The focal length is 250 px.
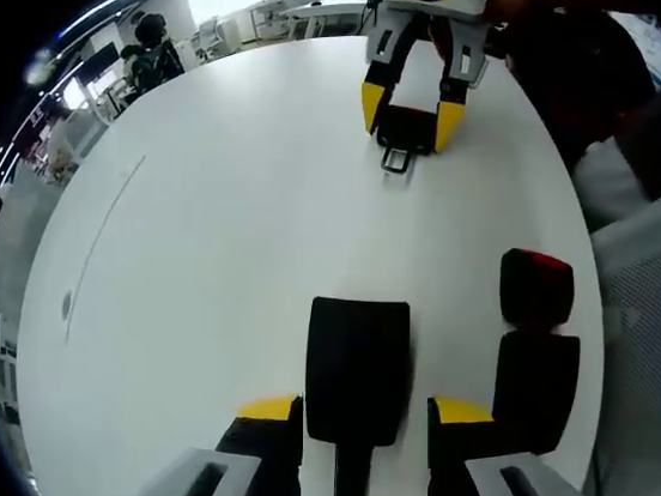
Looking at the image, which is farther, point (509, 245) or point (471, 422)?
point (509, 245)

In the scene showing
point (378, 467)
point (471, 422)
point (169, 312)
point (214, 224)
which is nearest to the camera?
point (471, 422)

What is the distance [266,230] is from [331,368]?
0.386ft

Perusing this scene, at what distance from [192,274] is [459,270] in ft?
0.641

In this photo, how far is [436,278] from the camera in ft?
0.493

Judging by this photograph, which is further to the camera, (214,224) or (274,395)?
(214,224)

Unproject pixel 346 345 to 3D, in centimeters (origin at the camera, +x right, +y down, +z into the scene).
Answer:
(0.6, 4.0, 10.0)

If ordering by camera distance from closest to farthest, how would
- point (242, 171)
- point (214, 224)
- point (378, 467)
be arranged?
point (378, 467), point (214, 224), point (242, 171)

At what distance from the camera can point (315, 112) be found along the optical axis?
0.828ft

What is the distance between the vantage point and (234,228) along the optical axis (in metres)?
0.192

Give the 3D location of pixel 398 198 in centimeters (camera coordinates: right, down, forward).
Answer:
(4.9, -3.8, 18.2)

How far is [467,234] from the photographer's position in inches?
6.35

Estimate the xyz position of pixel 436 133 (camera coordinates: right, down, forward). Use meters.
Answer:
(0.085, -0.099, 0.186)

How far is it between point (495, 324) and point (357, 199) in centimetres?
13.0

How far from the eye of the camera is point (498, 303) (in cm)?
13.6

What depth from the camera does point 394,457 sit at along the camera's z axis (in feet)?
0.343

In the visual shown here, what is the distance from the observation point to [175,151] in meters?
0.271

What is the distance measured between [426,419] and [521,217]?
16.8cm

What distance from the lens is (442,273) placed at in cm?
15.1

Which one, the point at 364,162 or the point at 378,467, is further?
the point at 364,162

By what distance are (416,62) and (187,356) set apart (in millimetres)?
460

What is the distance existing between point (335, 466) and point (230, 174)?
0.801 ft

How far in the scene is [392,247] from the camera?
6.47 inches
